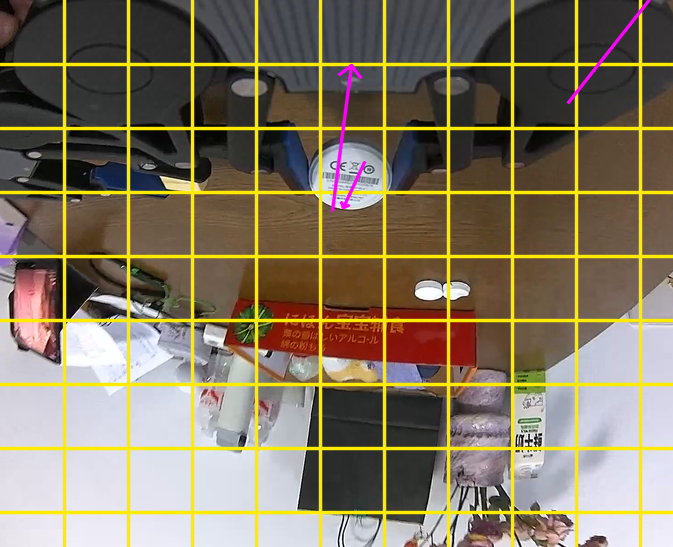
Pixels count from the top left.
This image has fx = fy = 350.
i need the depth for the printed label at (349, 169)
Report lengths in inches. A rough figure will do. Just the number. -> 5
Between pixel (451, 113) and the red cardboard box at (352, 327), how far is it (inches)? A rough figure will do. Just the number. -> 14
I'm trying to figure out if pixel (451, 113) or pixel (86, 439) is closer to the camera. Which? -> pixel (451, 113)
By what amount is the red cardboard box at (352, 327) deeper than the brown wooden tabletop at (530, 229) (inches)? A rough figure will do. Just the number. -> 7
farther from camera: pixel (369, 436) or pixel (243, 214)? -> pixel (369, 436)
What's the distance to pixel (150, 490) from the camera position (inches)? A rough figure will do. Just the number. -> 27
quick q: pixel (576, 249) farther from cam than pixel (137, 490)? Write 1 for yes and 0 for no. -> 0
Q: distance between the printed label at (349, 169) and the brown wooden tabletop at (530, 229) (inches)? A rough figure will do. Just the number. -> 8
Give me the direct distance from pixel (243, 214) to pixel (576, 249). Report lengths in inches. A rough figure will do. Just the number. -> 12
